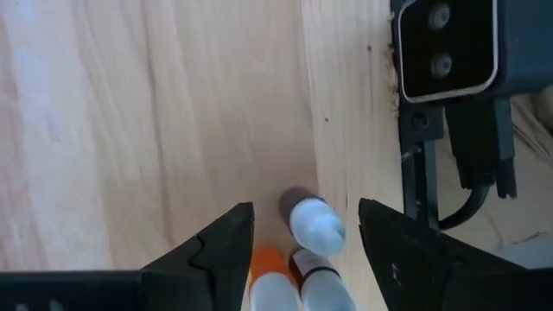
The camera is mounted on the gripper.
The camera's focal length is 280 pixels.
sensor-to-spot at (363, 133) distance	13 cm
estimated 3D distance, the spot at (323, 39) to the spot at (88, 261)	14 cm
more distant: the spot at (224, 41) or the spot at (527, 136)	The spot at (527, 136)
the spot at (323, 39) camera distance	13 cm
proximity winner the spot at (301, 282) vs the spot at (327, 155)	The spot at (301, 282)
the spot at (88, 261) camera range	12 cm
